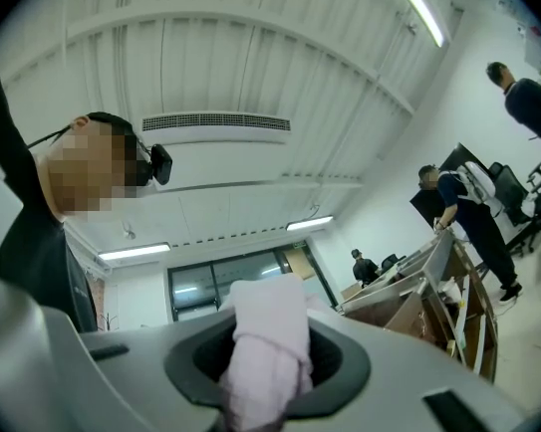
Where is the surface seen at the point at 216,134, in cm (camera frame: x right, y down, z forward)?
(-50.3, -77.3, 130.2)

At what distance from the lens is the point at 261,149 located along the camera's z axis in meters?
1.564

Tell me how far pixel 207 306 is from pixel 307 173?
127.15 inches

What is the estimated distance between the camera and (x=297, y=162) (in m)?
2.327

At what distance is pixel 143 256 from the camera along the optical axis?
2.423 metres

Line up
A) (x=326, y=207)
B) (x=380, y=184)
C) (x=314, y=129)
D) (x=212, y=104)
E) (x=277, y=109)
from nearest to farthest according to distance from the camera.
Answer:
(x=212, y=104), (x=277, y=109), (x=314, y=129), (x=380, y=184), (x=326, y=207)

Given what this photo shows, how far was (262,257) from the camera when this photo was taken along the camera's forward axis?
3656 mm

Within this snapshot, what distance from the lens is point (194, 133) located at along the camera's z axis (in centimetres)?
120.9

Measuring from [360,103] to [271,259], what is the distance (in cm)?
360.5

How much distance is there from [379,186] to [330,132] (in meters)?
1.781

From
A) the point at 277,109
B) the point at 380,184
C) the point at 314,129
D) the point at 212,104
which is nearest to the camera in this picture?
the point at 212,104

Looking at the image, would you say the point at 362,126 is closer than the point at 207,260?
Yes

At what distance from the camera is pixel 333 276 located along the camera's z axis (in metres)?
3.309

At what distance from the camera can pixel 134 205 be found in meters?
1.719

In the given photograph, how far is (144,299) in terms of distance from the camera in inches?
84.14

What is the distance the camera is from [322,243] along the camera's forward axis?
3.862 m

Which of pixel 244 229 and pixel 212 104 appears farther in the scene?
pixel 244 229

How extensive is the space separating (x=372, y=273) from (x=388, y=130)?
2846 millimetres

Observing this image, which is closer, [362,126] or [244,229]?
[362,126]

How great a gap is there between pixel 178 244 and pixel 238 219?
1.351 meters

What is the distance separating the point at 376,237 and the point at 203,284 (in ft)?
13.211

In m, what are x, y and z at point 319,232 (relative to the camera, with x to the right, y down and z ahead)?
(1.369, 0.451, 4.089)

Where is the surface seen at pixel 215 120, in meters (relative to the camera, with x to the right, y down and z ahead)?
(-0.483, -0.856, 1.196)
